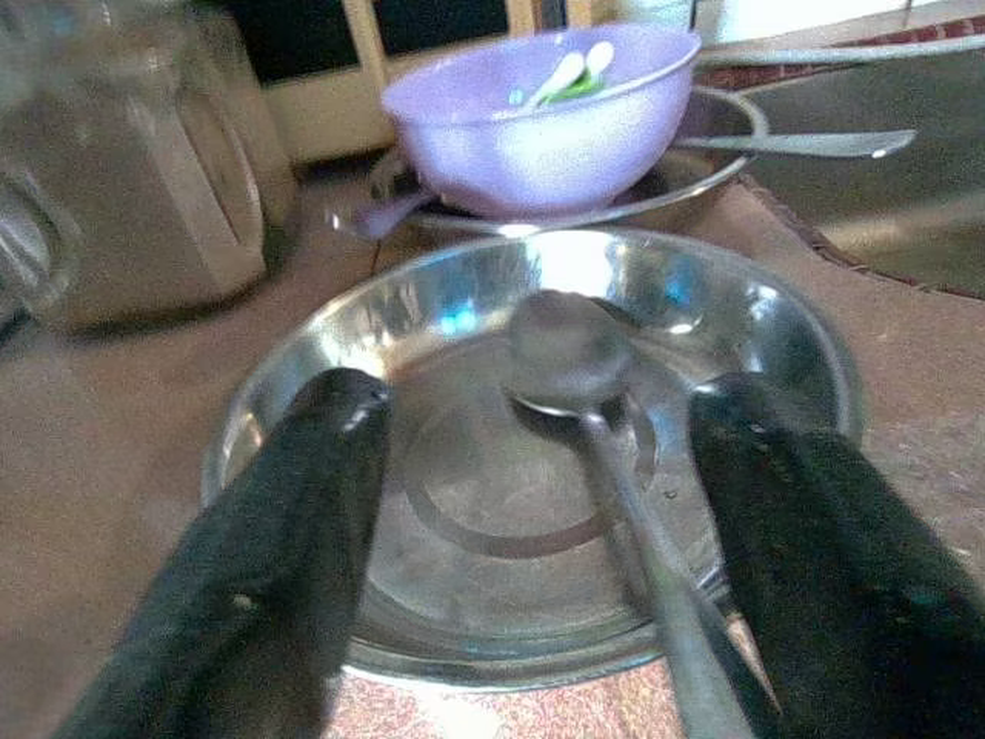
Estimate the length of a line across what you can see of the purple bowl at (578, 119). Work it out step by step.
Physical size ≈ 12.0 cm
Edge pixels: (402, 148), (685, 103)
Size in pixels = √((685 − 402)² + (148 − 103)²) = 287 px
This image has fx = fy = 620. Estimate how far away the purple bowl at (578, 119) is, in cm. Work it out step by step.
Distance = focal length × physical size ÷ size in pixels = 620 × 12.0 ÷ 287 = 25.9 cm
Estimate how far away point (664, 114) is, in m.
0.249
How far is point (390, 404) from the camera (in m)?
0.100
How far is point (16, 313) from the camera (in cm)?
33.4
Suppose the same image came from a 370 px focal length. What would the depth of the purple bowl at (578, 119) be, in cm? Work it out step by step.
Distance = focal length × physical size ÷ size in pixels = 370 × 12.0 ÷ 287 = 15.5 cm
